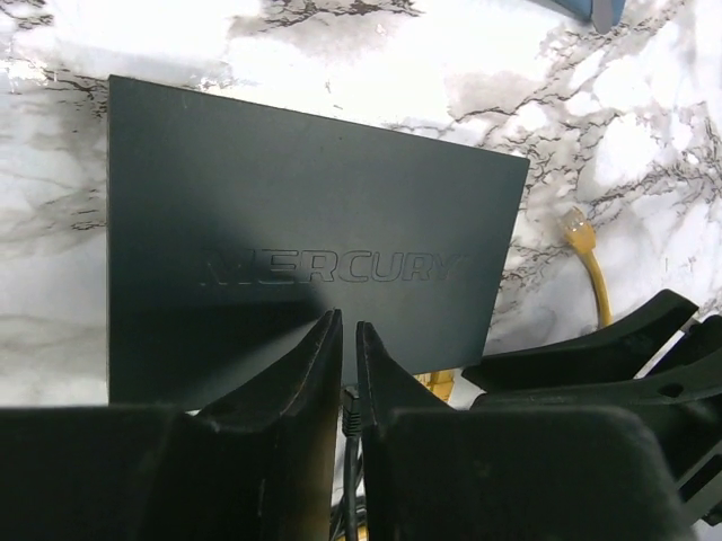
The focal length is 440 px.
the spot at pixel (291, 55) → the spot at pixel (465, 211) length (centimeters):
8.7
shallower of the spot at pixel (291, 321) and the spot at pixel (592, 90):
spot at pixel (291, 321)
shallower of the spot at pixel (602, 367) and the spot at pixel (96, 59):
spot at pixel (96, 59)
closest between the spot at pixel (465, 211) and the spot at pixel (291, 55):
spot at pixel (291, 55)
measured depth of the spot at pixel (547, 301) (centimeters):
27.2
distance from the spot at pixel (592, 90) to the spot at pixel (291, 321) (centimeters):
20.5
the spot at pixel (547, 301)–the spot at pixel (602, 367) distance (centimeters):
5.4
